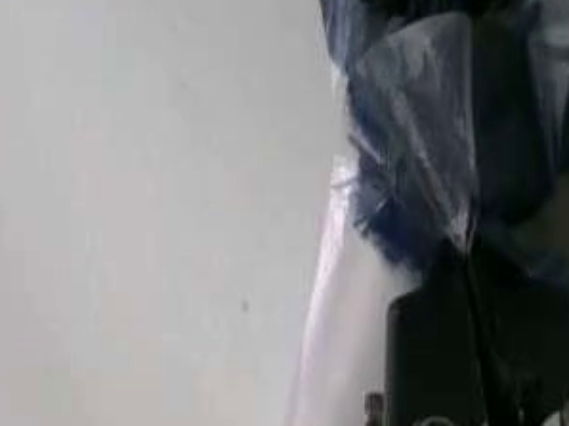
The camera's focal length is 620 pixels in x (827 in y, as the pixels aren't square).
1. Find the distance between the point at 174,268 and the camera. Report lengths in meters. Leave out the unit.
0.255
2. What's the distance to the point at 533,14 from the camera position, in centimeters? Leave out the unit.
10.9
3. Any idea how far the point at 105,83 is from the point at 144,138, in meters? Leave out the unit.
0.021
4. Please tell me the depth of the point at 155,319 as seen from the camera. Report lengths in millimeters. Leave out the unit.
272
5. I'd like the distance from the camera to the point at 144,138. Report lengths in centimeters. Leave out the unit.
24.4
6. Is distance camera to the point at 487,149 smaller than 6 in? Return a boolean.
true
